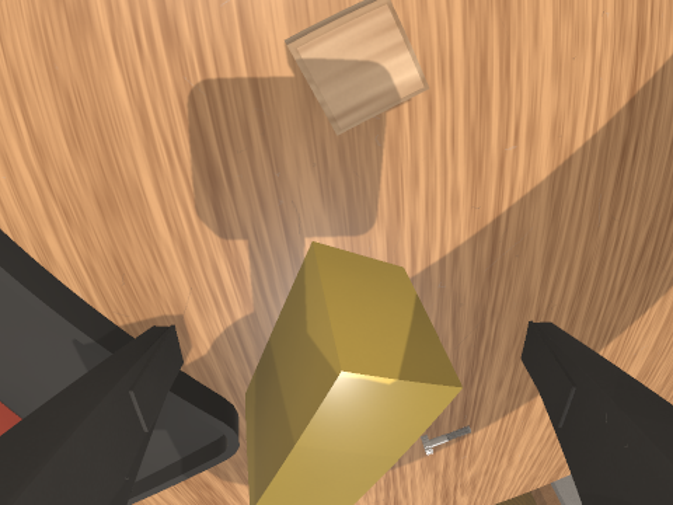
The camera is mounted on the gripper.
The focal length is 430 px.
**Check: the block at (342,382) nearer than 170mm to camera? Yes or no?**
yes

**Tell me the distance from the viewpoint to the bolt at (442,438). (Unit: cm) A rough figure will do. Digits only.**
18

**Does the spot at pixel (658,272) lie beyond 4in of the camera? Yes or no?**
yes

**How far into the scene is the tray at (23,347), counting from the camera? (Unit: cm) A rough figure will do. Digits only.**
12

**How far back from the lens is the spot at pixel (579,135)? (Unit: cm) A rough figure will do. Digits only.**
11

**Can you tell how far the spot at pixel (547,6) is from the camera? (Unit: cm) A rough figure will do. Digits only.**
9

